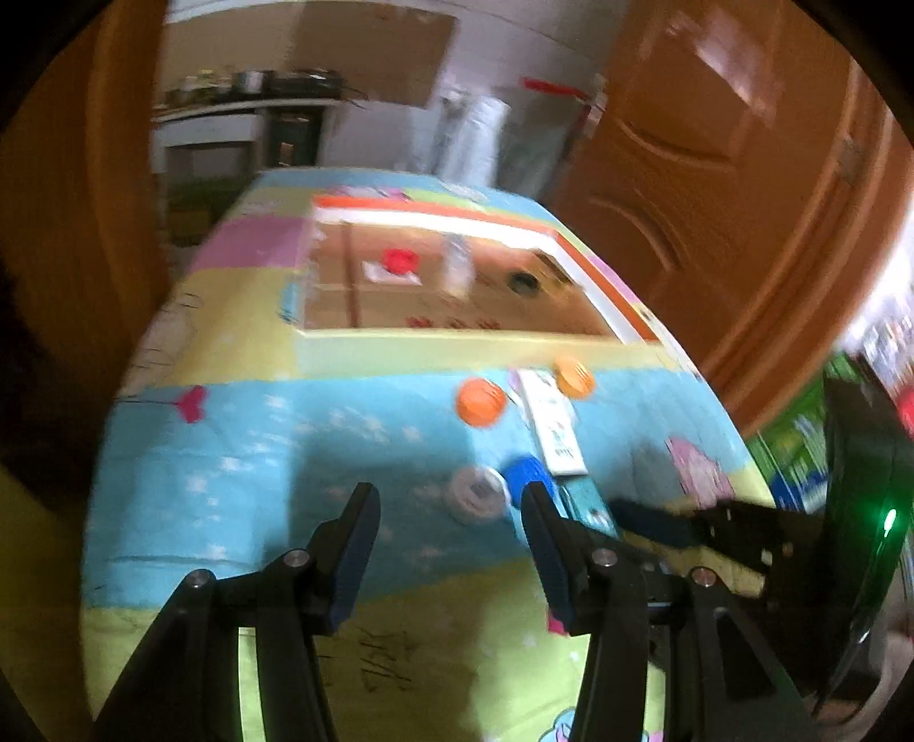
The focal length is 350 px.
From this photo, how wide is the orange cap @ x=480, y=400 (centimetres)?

Roughly 2.9 centimetres.

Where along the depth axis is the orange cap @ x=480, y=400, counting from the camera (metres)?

Roughly 0.203 metres.

